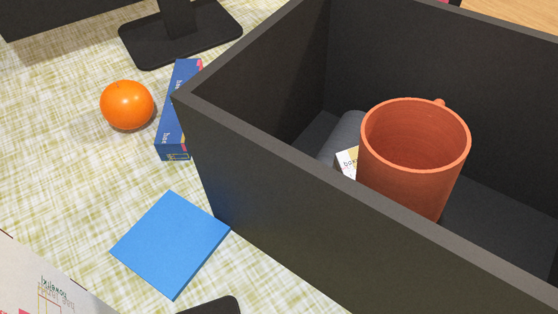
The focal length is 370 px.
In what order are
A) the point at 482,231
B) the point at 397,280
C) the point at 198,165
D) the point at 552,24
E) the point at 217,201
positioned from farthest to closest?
the point at 552,24 → the point at 482,231 → the point at 217,201 → the point at 198,165 → the point at 397,280

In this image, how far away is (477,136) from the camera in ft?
1.48

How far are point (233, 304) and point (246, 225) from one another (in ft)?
0.29

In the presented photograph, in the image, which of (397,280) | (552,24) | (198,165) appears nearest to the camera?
(397,280)

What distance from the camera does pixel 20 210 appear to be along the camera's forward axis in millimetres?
504

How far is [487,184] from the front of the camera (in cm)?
49.2

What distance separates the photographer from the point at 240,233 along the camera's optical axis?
1.510ft

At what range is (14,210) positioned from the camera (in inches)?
19.84

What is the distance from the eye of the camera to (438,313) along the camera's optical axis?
0.28 m

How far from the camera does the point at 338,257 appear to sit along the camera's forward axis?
325 mm

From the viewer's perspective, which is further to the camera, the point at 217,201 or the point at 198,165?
the point at 217,201

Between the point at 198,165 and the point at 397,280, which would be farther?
the point at 198,165

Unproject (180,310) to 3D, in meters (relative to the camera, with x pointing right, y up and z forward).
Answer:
(-0.111, -0.174, 0.415)

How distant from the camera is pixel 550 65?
0.35 m

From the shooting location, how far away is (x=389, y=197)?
29.3 centimetres

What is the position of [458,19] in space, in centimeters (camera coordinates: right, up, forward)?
(18.2, 13.9, 37.2)

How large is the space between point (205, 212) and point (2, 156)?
0.35m

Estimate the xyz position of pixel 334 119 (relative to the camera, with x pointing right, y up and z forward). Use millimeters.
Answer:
(87, 59, 581)

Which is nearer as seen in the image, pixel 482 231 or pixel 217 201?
pixel 217 201

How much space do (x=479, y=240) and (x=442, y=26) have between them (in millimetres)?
258

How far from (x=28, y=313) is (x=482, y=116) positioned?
466 mm

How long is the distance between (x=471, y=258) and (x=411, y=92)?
0.29 m

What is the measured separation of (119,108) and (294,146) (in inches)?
10.33
